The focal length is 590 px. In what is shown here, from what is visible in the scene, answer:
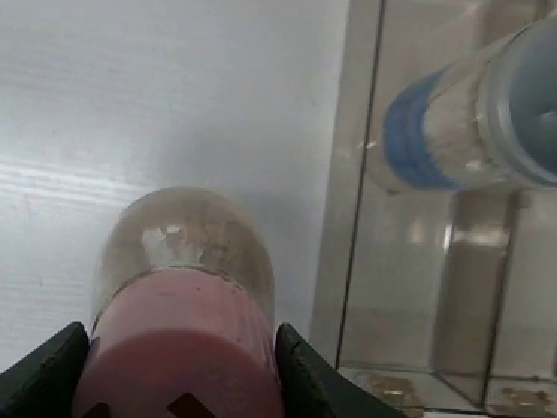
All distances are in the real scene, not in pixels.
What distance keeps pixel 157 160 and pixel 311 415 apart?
10.13 inches

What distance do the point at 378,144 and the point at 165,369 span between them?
26.2 centimetres

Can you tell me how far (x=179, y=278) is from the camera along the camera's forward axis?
140 mm

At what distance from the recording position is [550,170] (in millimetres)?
210

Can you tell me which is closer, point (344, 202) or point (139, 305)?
point (139, 305)

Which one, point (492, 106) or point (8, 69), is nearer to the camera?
point (492, 106)

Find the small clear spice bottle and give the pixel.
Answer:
[181, 261]

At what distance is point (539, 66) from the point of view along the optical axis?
0.206 meters

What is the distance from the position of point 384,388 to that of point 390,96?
0.546 ft

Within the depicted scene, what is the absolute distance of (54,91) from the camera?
323mm

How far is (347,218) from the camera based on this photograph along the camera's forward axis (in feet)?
1.166

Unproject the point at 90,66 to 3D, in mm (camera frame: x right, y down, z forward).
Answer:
(-105, -80, 326)

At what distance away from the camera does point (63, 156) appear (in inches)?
12.78

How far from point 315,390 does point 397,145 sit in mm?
201

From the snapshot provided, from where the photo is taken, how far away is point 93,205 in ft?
1.078

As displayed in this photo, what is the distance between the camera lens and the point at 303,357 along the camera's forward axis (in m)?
0.117

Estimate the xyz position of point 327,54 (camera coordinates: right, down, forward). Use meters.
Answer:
(0.027, -0.087, 0.350)

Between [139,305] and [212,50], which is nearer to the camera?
[139,305]
